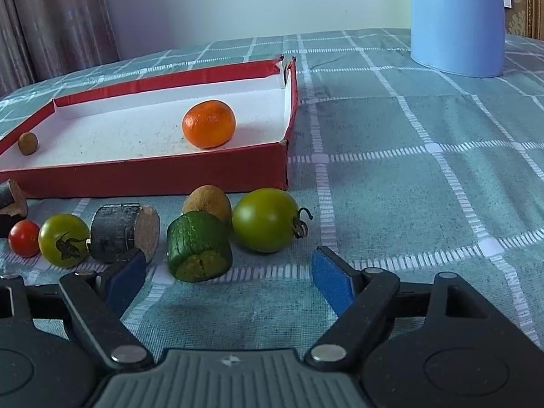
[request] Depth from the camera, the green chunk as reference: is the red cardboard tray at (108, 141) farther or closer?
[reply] farther
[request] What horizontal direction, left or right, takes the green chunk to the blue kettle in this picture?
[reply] right
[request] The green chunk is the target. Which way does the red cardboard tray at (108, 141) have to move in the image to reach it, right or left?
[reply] right
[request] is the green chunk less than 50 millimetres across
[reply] yes
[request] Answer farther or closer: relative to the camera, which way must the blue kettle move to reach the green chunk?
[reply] closer
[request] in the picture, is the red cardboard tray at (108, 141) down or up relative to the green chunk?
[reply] up
